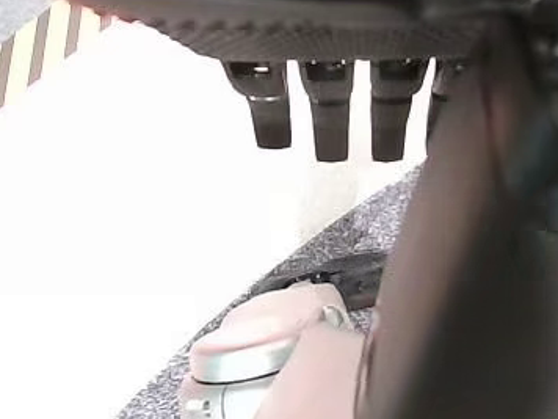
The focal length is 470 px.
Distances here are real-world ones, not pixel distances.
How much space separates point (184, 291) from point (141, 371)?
10.6 cm

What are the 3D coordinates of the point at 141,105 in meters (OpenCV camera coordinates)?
(-0.185, -0.144, 0.698)

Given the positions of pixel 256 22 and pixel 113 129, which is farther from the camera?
pixel 113 129

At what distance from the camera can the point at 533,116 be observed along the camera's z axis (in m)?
0.043

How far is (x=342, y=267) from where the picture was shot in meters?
0.601

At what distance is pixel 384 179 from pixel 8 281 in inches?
19.72

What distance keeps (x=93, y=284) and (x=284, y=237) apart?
249 mm

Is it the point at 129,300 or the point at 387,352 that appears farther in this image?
the point at 129,300

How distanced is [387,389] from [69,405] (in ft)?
2.227

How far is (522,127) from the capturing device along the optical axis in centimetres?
4.4

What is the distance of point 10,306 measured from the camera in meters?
0.689

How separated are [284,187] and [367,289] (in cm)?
18.2

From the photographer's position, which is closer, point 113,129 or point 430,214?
point 430,214

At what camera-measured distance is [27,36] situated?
0.739 m

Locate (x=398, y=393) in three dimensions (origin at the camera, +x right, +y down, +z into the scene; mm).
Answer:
(17, 26, 69)

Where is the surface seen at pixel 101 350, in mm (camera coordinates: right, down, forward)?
(-215, 174, 665)

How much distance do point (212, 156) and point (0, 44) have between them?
0.346 metres

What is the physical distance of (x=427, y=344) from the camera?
0.199 feet

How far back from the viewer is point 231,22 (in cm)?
7.0

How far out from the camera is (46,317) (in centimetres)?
68.1

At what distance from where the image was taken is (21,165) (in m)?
0.711
